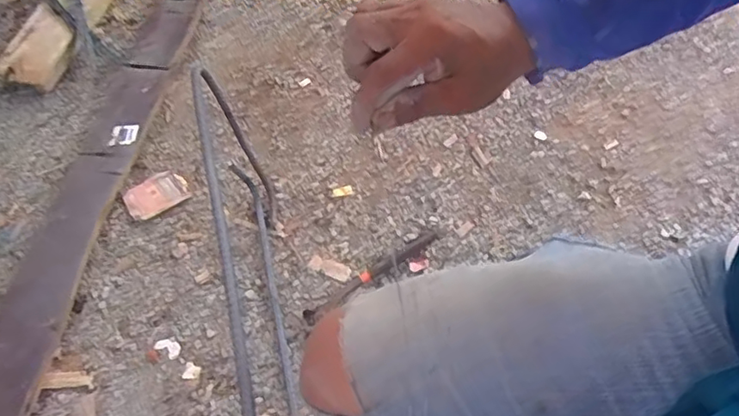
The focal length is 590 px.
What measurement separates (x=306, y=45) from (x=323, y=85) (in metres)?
0.11

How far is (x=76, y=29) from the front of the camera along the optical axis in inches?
40.39

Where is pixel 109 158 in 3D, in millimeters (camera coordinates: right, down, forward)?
(-391, -74, 883)

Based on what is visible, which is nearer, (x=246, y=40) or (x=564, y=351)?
(x=564, y=351)

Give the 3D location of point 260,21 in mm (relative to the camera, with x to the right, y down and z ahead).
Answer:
(-209, -357, 1121)

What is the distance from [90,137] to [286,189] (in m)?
0.32

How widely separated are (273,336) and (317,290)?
0.09 metres

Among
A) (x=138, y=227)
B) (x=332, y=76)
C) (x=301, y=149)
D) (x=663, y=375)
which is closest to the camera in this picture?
(x=663, y=375)

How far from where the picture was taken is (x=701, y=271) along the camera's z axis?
444 millimetres

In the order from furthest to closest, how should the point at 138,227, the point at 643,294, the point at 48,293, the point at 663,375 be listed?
1. the point at 138,227
2. the point at 48,293
3. the point at 643,294
4. the point at 663,375

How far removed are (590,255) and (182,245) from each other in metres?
0.56

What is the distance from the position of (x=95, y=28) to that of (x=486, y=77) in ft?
2.98

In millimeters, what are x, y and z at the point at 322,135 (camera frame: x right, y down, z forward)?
(-77, -118, 955)

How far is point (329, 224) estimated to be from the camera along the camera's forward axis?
2.791 feet

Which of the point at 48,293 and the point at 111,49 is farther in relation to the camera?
the point at 111,49

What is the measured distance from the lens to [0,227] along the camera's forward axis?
0.83 meters

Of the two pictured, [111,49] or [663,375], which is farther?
[111,49]

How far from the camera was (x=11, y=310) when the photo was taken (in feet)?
2.37

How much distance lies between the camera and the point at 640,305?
16.89 inches

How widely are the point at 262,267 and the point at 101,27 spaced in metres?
0.59

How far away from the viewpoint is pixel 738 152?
2.922ft

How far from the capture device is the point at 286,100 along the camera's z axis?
3.305 ft

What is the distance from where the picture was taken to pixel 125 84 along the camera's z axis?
964 millimetres
